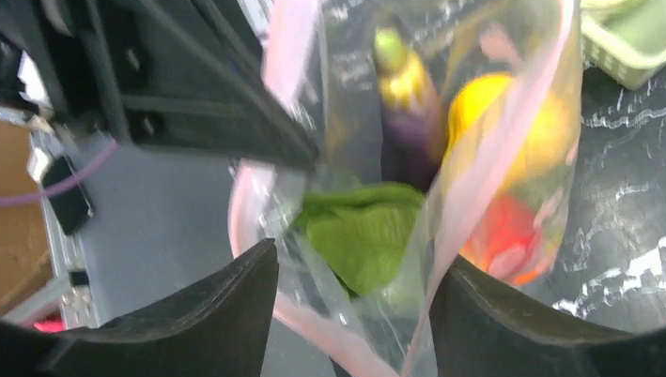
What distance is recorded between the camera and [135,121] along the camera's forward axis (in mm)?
172

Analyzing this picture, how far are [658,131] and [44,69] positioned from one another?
43.8cm

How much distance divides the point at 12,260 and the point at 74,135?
124.4 cm

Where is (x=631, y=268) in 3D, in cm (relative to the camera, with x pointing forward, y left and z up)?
(34.0, -26.3, -7.1)

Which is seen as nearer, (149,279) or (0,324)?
(0,324)

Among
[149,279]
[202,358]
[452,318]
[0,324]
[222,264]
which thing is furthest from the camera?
[149,279]

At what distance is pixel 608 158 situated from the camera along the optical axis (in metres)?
0.36

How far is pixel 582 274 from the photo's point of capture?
1.173 ft

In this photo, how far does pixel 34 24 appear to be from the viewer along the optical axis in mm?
145

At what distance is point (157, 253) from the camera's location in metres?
0.63

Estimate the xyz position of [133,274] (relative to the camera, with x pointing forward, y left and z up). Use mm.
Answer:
(647, 309, -134)

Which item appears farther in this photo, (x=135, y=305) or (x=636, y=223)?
(x=135, y=305)

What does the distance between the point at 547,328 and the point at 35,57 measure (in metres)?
0.18

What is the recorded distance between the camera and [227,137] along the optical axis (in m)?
0.17

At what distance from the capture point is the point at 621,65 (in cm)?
32.6

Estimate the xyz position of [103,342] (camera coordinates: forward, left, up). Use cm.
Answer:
(4.6, 2.5, -1.7)

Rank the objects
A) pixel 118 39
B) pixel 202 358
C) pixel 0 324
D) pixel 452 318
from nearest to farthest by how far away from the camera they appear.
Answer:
pixel 0 324, pixel 202 358, pixel 452 318, pixel 118 39

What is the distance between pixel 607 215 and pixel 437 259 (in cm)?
31.9

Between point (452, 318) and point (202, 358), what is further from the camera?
point (452, 318)

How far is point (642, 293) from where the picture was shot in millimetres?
335

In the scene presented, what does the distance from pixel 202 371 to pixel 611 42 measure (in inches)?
14.08

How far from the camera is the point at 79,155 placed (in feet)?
2.48

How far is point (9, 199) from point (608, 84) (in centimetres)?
141.5
